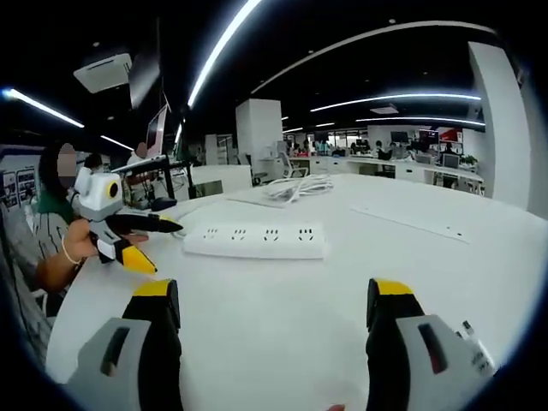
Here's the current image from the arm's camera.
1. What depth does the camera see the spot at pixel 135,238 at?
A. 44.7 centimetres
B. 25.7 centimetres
B. 25.7 centimetres
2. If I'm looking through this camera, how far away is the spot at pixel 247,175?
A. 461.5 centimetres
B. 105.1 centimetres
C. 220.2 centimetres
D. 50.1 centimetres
C. 220.2 centimetres
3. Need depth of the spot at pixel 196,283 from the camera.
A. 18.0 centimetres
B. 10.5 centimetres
A. 18.0 centimetres
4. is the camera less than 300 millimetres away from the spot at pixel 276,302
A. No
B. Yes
B. Yes
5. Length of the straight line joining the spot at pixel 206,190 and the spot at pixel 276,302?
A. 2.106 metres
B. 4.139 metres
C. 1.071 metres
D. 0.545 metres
A. 2.106 metres
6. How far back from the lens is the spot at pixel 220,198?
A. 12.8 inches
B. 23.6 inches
B. 23.6 inches
